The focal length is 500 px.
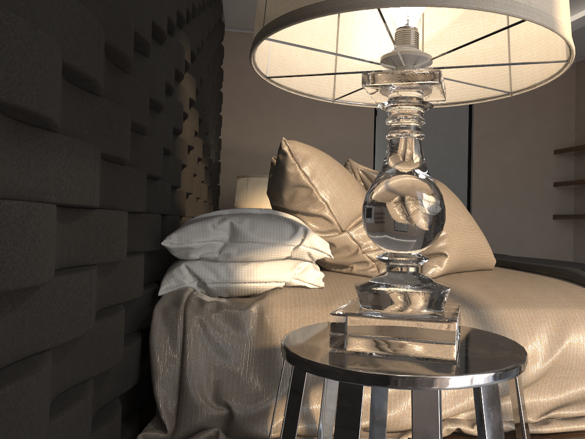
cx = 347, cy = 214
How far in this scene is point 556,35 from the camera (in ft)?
2.47

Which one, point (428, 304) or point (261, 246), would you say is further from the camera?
point (261, 246)

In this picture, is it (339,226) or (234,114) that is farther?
(234,114)

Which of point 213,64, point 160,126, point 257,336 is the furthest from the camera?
point 213,64

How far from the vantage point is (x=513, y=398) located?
30.6 inches

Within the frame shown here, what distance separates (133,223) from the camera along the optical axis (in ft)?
4.06

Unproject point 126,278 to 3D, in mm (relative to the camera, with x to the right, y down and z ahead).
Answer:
(-482, 139, 1095)

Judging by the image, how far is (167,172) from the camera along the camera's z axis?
1659 mm

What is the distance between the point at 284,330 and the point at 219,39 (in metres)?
3.06

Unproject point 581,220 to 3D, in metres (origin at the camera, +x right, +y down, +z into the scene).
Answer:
(2.33, 0.06, 5.00)

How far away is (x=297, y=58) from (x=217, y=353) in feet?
2.33

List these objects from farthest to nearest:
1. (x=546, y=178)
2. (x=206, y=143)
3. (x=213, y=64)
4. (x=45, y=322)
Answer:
(x=546, y=178), (x=213, y=64), (x=206, y=143), (x=45, y=322)

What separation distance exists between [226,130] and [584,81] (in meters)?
3.54

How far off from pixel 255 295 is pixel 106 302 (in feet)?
1.53

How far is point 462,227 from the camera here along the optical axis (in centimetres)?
174

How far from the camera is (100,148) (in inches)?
35.1

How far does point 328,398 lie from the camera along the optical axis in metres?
0.92

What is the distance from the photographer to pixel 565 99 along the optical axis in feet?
16.8

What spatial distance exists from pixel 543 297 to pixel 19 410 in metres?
1.33

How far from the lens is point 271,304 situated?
1.27 meters

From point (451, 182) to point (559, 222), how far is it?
1.19 metres

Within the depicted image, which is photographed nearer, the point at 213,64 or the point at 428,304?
the point at 428,304

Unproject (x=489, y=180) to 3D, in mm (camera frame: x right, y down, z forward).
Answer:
(1392, -330, 4942)
